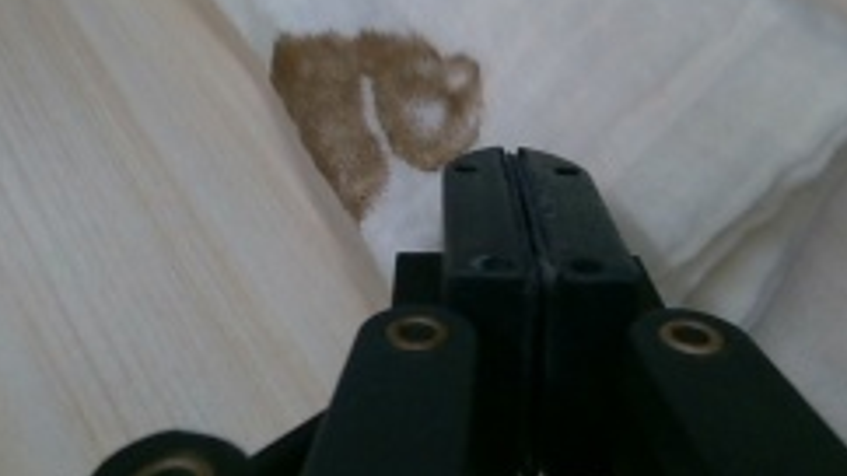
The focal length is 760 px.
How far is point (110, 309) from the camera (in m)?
0.127
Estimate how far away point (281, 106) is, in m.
0.140
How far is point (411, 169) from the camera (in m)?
0.115
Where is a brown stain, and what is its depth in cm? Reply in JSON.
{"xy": [383, 103], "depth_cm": 12.5}
